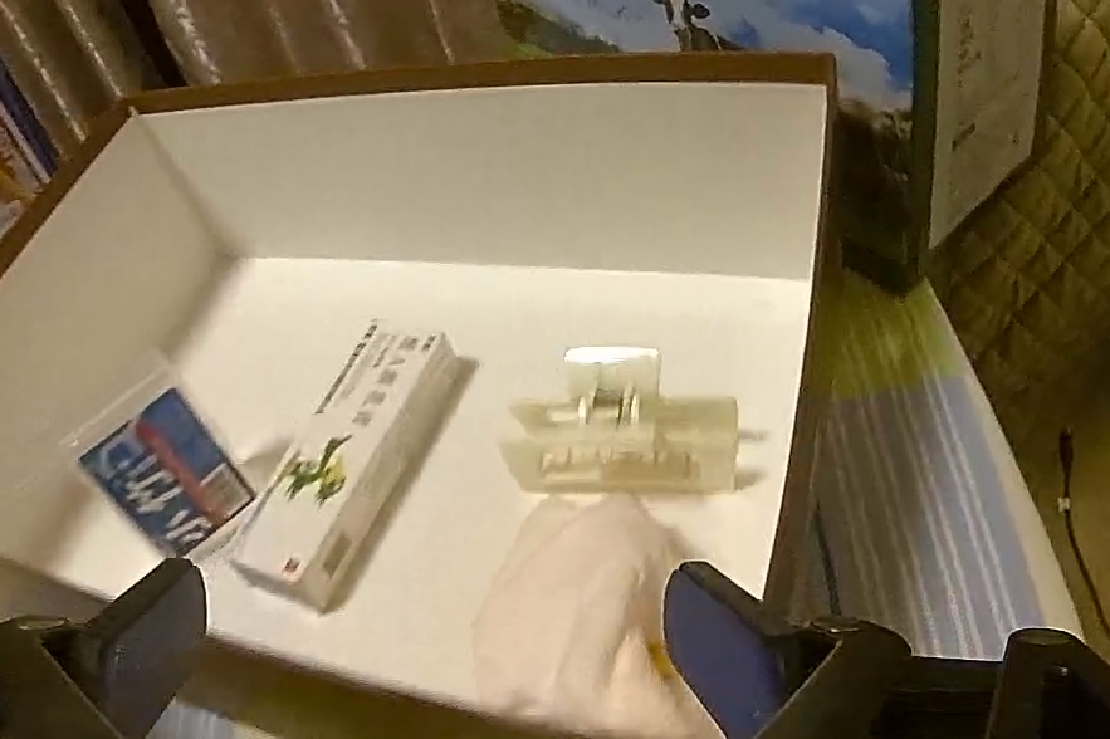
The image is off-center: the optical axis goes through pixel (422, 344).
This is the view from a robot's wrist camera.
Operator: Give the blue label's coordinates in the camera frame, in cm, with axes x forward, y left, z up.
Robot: (36.0, 10.6, -4.1)
